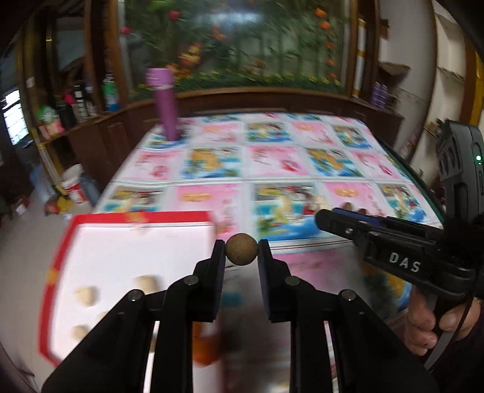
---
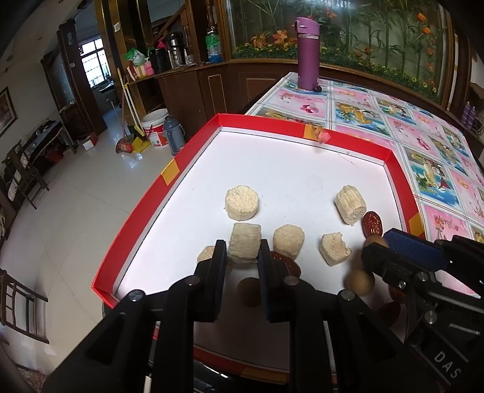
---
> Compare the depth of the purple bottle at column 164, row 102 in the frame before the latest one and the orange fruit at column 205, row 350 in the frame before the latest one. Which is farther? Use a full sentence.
Comparing how far the purple bottle at column 164, row 102 in the frame before the latest one and the orange fruit at column 205, row 350 in the frame before the latest one are from the camera, the farther is the purple bottle.
